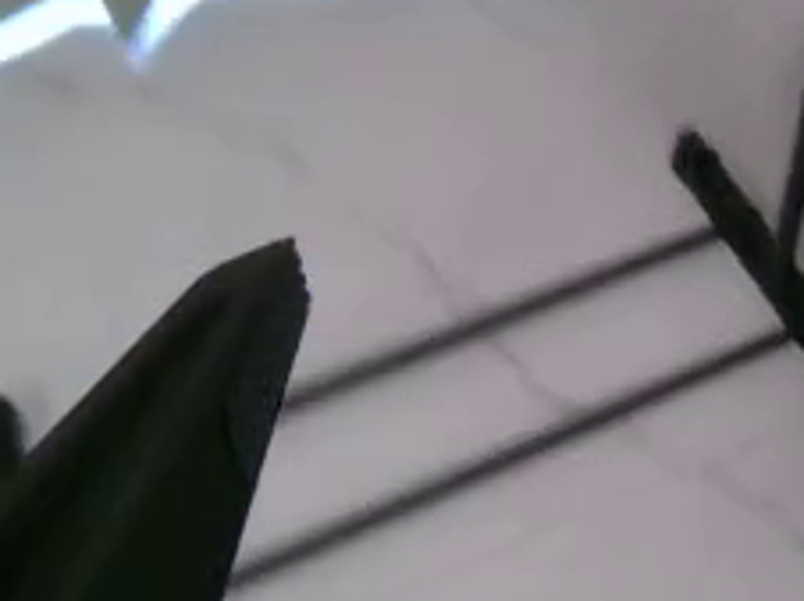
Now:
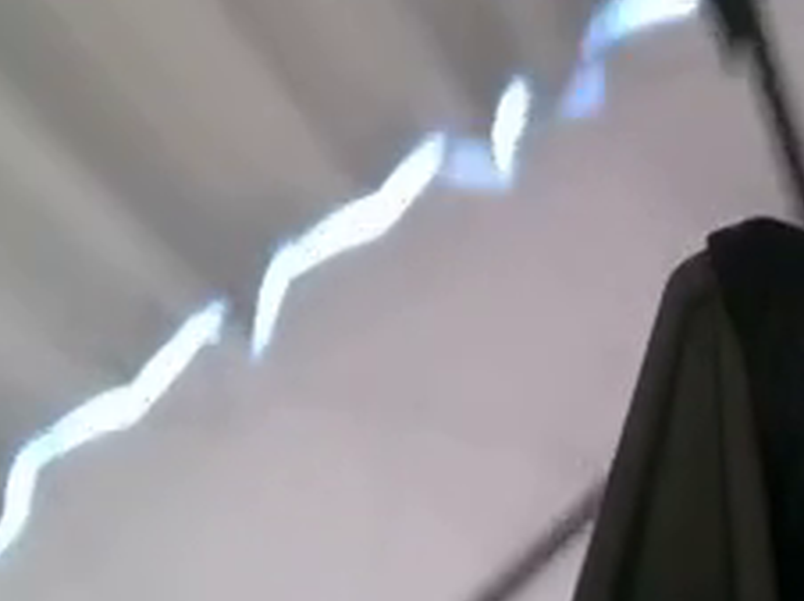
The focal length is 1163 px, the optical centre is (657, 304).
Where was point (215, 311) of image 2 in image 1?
[92, 1]
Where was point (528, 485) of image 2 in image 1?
[396, 298]
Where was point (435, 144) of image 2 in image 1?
out of view
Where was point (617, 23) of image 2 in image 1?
out of view
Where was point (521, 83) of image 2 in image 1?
out of view
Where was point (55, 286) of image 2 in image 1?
out of view
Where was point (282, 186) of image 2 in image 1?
out of view
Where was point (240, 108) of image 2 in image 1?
out of view
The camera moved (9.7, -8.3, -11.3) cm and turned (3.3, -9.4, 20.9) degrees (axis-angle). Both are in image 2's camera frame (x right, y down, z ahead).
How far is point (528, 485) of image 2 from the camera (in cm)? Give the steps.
In image 1: (396, 298)
Lens distortion: small
Corrected for the turn = (396, 298) rotated by (-3.3, 9.4, -20.9) degrees = (613, 421)
Shift in x = 613 − 528 = 85 px
Pixels from centre = 613 − 657 = -44 px
Depth = (focal length × move right − pixels from centre × move ahead) / shift = (1163 × 9.7 − (-44) × (-11.3)) / 85 = (11281.1 − 497.2) / 85 = 10783.9 / 85 = 126.9 cm
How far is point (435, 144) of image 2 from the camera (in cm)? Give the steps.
In image 1: out of view, so can't triangulate
Estimated depth ≈ 159.2 cm
